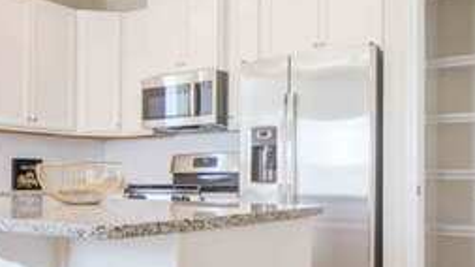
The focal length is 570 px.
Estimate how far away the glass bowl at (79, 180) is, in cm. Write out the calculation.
Edges: (37, 180), (122, 180)
Real size ~ 28.7 cm
Size in pixels = 122 - 37 = 85 px
Depth = focal length * real size / size in pixels = 570 * 28.7 / 85 = 192.5 cm
